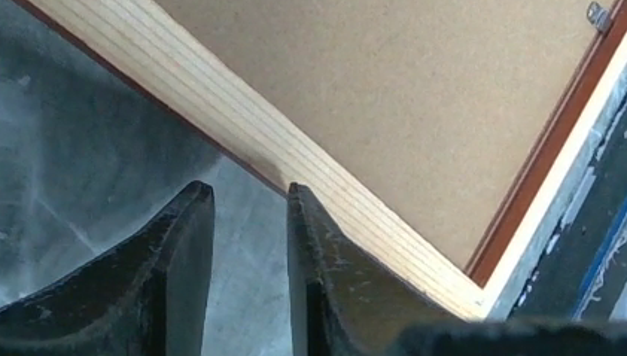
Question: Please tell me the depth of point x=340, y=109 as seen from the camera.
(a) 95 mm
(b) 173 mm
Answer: b

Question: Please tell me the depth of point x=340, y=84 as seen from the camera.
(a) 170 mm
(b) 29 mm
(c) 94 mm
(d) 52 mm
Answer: a

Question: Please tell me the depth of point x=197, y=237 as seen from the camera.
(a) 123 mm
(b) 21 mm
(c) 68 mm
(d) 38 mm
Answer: a

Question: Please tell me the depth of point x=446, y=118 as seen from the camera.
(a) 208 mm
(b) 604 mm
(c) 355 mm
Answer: a

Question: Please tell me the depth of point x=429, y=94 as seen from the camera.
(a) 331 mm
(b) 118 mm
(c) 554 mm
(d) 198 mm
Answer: d

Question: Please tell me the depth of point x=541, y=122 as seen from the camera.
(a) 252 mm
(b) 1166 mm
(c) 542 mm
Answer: a

